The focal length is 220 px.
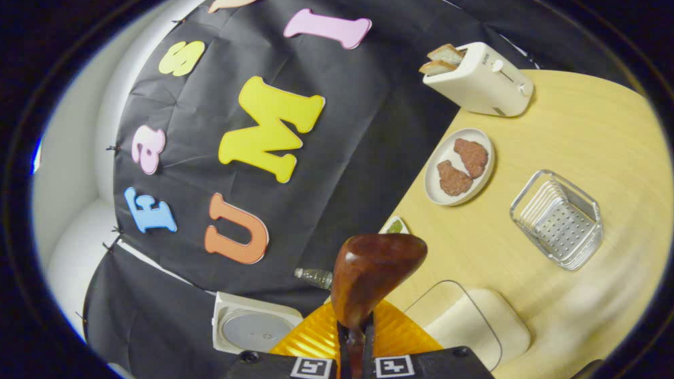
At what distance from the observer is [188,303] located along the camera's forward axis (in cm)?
80.1

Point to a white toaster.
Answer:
[479, 76]

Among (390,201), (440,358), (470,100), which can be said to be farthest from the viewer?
(390,201)

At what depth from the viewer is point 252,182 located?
76.7cm

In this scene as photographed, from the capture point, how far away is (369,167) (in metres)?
0.73

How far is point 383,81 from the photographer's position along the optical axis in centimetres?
62.1

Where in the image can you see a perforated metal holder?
[556,221]

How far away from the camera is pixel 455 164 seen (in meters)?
0.47

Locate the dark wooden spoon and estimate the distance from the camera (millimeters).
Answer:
(374, 271), 72 millimeters

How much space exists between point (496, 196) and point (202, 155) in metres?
0.94

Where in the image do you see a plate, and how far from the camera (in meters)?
[435,187], 0.500 meters

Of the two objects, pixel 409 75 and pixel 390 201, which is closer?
pixel 409 75

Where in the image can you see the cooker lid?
[253,325]

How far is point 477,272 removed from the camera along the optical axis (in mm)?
289

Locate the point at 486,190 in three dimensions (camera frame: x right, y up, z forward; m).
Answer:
(0.293, 0.007, 0.355)

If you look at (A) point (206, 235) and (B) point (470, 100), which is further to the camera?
(A) point (206, 235)

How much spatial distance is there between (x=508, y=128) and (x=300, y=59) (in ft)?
2.16

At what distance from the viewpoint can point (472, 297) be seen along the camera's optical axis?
0.27 meters

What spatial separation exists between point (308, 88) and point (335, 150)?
26.3 cm

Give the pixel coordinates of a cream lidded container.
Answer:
[475,325]

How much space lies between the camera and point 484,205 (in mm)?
346

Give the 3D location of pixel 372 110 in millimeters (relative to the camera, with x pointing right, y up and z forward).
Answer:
(109, 298, 661)

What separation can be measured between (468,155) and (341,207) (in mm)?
483
